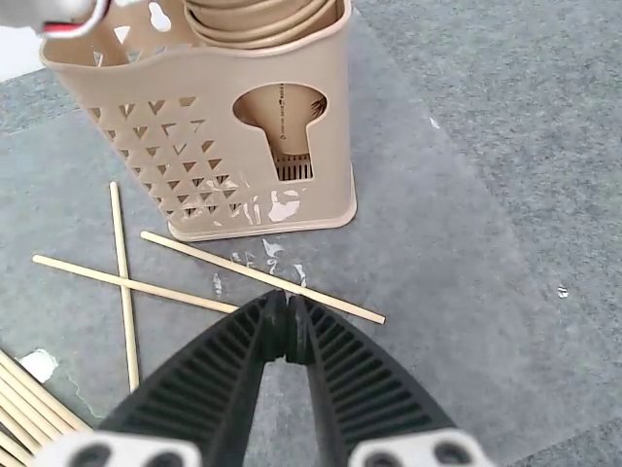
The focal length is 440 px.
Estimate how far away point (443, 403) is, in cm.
25.8
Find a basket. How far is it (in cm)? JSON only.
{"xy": [234, 196], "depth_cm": 28.8}
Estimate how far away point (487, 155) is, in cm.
35.1
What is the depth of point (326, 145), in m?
0.255
